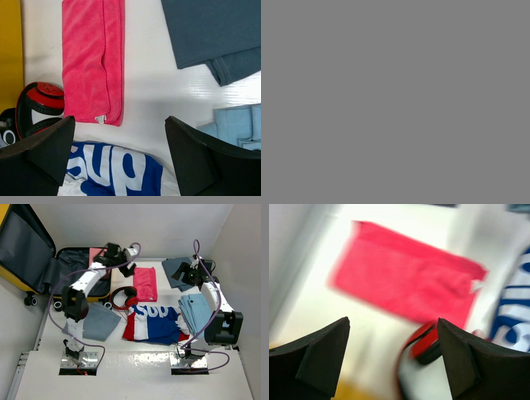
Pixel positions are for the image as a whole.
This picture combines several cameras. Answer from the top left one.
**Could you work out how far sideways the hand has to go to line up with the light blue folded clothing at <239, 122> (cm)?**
About 17.3 cm to the right.

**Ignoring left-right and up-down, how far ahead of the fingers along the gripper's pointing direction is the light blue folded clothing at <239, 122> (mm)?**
Approximately 50 mm.

